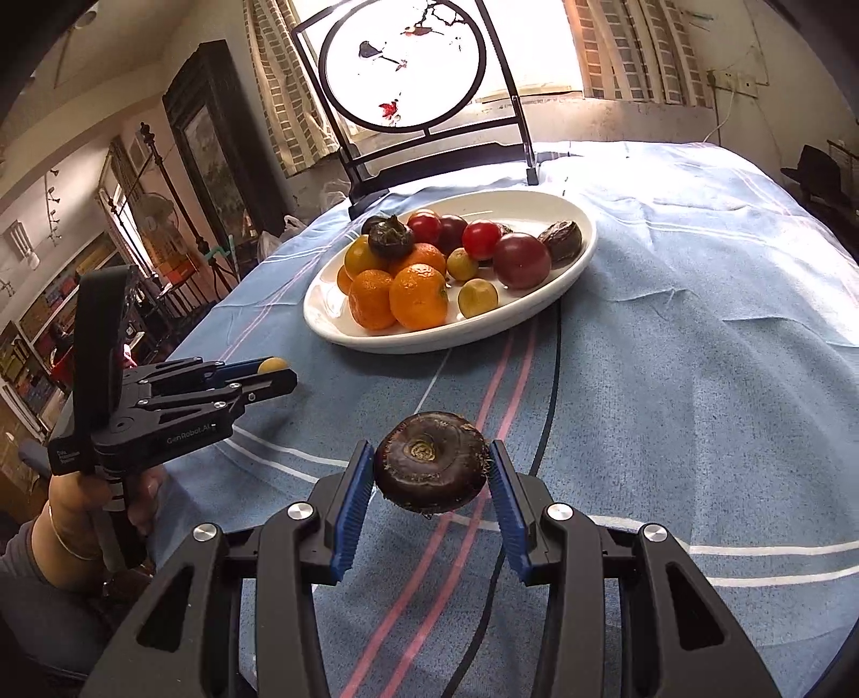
How far should the jaws open to grab the dark round fruit near 430,466?

I'd estimate 4.1 centimeters.

What's the distance from my viewpoint to the small yellow fruit near 478,296?

Close to 20.0 centimeters.

Which is the far one, the red fruit near 481,236 or the dark round fruit near 430,466?

Farther: the red fruit

